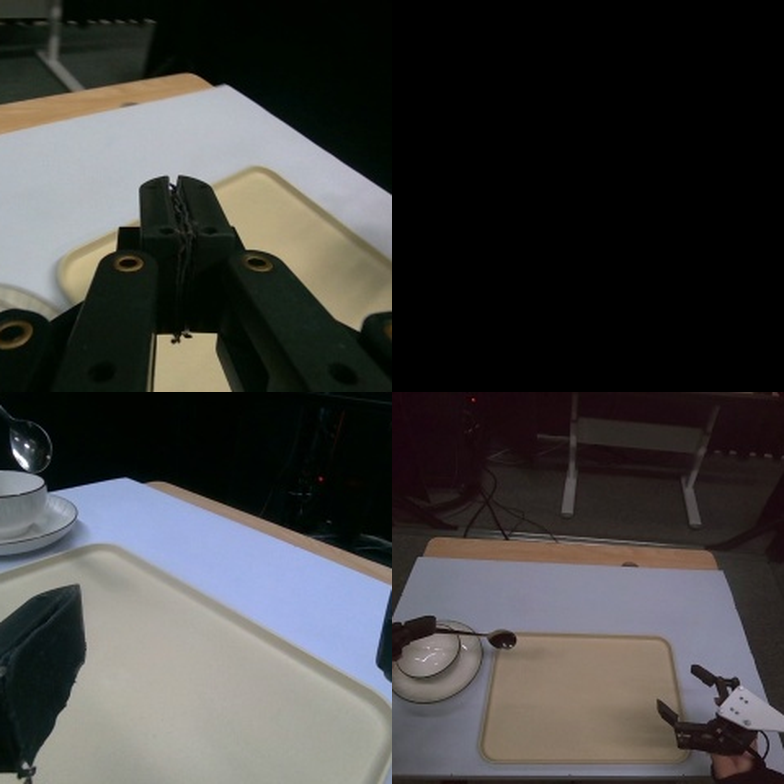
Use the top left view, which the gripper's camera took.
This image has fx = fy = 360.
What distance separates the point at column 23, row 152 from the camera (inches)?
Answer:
17.2in.
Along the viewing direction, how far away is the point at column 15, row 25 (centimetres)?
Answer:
202.8cm.
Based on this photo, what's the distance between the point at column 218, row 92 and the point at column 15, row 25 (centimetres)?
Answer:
190.2cm.
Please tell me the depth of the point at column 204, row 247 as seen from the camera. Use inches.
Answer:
3.2in.
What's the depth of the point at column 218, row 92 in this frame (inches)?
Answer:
30.1in.
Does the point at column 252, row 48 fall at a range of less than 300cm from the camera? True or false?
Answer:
True.
